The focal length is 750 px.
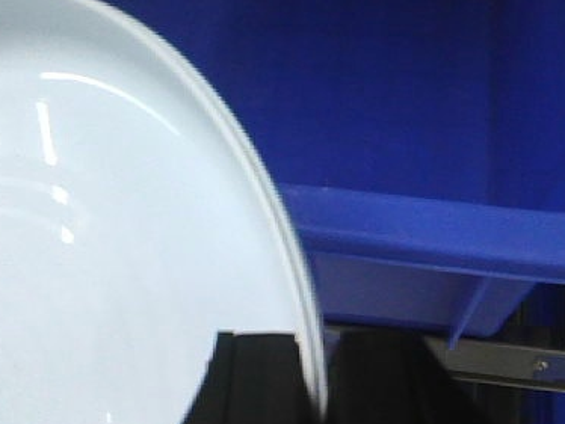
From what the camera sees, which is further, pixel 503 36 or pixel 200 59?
pixel 200 59

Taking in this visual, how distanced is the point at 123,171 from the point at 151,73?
0.071ft

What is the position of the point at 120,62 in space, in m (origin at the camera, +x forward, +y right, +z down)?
(0.143, -0.031, -0.028)

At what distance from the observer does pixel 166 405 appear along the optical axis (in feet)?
0.464

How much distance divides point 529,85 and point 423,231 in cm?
14.4

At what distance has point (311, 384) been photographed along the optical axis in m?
0.102

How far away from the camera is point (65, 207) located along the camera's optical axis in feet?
0.508

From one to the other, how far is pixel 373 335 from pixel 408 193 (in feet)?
1.009

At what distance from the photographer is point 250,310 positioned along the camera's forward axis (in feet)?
0.439

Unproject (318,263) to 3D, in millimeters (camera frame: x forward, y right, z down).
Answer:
(289, 14, 20)

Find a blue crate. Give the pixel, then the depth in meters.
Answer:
(437, 39), 0.451 meters

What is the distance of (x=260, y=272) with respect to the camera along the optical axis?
13.3 cm

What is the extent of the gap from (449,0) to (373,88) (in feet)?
0.267

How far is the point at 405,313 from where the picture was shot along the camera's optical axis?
0.343 meters

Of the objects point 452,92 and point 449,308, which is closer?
point 449,308

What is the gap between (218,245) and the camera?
13.8 cm

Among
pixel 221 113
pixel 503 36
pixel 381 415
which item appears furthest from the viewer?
pixel 503 36

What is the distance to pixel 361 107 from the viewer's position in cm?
43.5

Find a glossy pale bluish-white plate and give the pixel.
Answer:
[29, 296]
